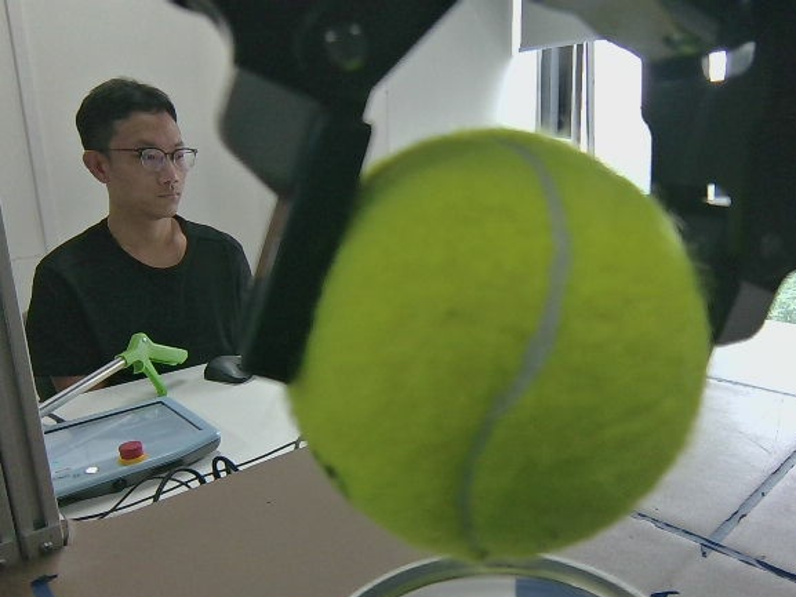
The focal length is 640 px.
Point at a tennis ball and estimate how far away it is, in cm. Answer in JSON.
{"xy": [494, 392], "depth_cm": 11.3}
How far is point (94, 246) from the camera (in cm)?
127.1
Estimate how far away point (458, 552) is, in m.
0.13
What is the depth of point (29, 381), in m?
0.48
